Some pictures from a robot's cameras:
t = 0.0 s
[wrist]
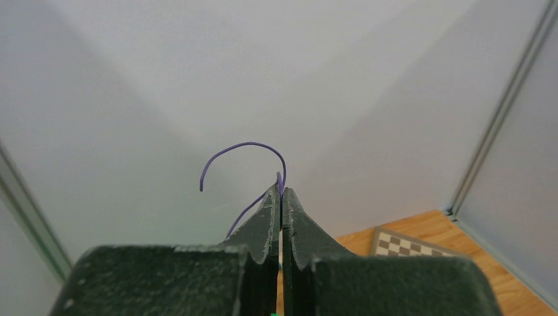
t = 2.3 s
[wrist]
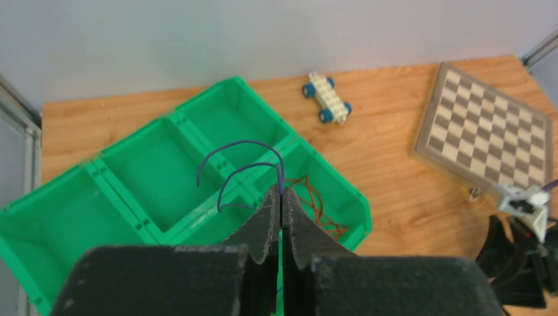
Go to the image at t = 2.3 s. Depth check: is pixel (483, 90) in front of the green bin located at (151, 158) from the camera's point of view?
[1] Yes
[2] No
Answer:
2
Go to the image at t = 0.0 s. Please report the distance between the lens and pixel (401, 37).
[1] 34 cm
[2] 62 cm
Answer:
2
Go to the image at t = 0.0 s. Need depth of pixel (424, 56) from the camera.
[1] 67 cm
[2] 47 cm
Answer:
1
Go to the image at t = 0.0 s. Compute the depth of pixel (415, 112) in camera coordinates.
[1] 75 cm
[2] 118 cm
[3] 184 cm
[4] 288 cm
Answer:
1
